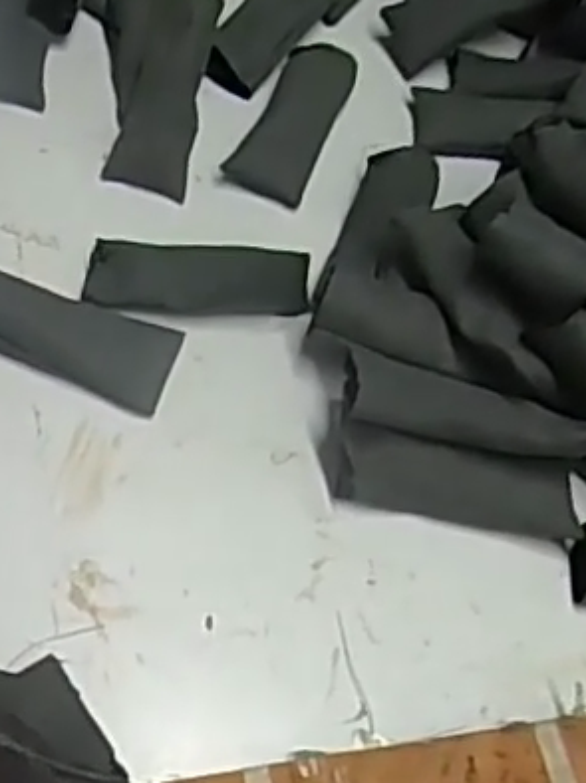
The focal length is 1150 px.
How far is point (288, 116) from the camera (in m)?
0.586
